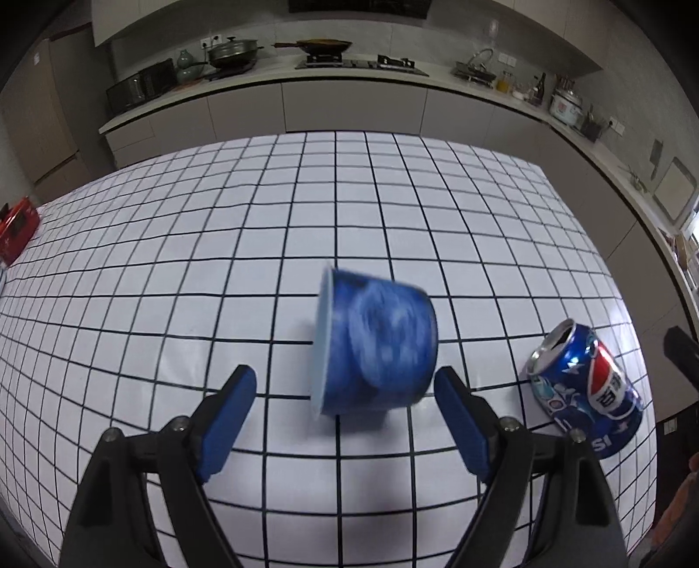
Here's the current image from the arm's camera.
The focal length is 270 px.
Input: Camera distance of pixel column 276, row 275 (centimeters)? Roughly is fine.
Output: 21 centimeters
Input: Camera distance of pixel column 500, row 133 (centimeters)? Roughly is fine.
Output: 121 centimeters
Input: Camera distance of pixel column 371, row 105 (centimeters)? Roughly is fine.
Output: 114 centimeters
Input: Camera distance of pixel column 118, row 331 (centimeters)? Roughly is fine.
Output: 18 centimeters
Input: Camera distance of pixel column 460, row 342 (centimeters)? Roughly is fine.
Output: 18 centimeters
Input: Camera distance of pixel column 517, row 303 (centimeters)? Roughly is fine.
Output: 20 centimeters
